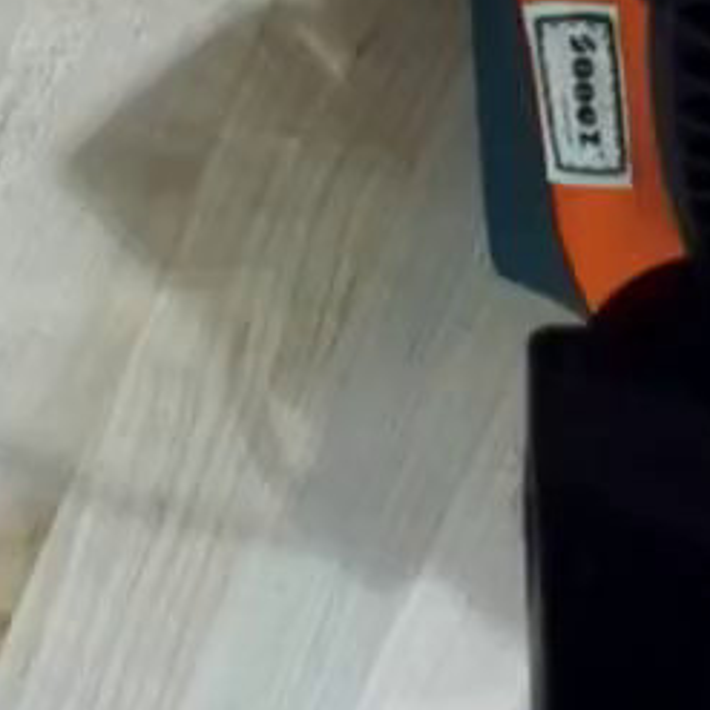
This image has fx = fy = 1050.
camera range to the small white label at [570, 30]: 17 centimeters
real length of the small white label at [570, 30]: 3 centimeters
